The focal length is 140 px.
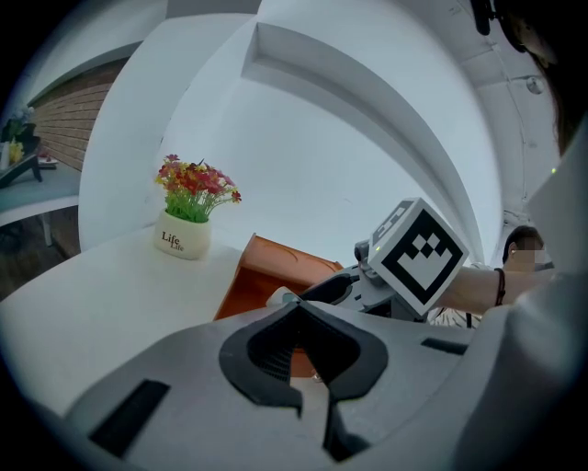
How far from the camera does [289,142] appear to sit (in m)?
0.440

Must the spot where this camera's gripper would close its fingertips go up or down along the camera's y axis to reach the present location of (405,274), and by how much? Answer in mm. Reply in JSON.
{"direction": "up", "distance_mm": 26}

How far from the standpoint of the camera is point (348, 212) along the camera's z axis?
55.6 centimetres

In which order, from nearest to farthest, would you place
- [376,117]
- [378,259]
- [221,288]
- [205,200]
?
[378,259]
[221,288]
[205,200]
[376,117]

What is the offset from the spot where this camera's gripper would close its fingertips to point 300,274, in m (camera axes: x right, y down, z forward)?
(0.003, 0.021, 0.138)

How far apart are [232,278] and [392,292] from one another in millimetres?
268

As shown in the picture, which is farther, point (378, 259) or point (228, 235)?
point (228, 235)

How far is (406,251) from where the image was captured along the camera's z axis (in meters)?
0.079

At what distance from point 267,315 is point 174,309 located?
0.168 meters

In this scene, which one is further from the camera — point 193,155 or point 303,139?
point 303,139

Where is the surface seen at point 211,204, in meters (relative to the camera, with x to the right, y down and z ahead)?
(-0.175, -0.062, 0.265)

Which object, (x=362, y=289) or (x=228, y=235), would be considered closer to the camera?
(x=362, y=289)

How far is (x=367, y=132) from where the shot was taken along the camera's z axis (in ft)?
1.552

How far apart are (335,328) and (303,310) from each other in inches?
1.29

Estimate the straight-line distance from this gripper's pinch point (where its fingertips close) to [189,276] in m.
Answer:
0.220

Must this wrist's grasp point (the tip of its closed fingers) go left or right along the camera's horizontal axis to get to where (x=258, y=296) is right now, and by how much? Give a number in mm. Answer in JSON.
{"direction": "left", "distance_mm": 72}

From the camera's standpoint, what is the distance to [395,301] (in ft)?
0.273

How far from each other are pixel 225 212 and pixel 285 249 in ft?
0.928

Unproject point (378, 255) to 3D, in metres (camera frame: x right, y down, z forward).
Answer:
(0.057, 0.014, 0.086)

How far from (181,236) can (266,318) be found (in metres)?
0.249

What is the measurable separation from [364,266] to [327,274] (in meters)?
0.177

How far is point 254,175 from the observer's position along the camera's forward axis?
0.449m

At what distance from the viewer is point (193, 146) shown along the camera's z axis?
33.2 cm

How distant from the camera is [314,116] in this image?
1.396 feet

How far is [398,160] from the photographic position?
1.752 ft

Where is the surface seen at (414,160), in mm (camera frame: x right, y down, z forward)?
(640, -394, 551)

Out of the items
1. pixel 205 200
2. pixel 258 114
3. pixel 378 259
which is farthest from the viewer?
pixel 258 114
